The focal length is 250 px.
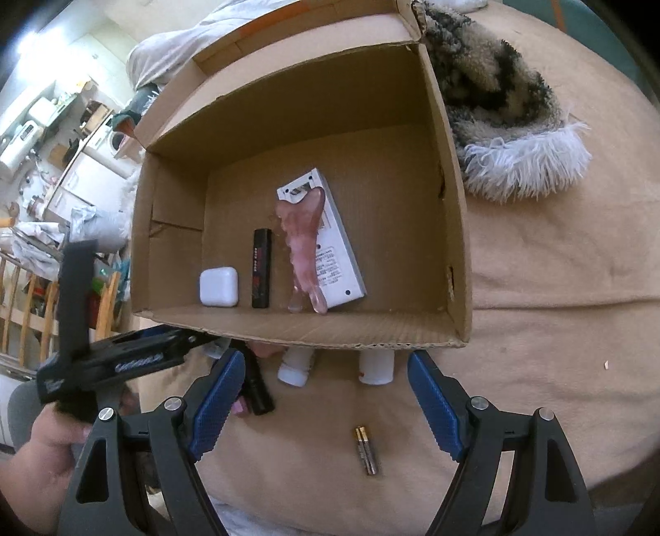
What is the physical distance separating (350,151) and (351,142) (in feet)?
0.04

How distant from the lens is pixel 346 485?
0.16 meters

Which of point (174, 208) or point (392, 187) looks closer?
point (392, 187)

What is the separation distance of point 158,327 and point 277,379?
13.7cm

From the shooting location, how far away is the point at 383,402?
0.18m

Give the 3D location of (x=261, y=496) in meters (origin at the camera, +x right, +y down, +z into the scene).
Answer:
(-0.066, 0.207, 0.180)

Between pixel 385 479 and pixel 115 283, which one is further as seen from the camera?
pixel 115 283

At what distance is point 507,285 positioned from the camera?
6.58 inches

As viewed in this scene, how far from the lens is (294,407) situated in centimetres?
20.1

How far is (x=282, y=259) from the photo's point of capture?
0.799 feet

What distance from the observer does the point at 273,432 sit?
0.654 ft

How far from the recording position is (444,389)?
79 millimetres

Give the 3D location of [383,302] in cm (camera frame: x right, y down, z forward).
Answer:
(4.4, 1.4, 20.3)

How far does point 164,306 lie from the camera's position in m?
0.24

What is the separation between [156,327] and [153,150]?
19.2 centimetres

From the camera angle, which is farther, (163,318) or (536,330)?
(163,318)

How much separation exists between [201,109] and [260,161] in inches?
4.08

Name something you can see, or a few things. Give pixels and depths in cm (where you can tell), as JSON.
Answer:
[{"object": "open cardboard box", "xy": [454, 231]}, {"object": "fluffy black-and-white cushion", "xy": [503, 103], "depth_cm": 15.9}, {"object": "black tube", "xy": [261, 268], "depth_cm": 24.5}, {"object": "white remote", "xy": [342, 256], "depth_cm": 20.1}, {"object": "black cylinder", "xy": [258, 392], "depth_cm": 20.7}, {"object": "pink stone scraper", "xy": [303, 243], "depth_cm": 20.1}]
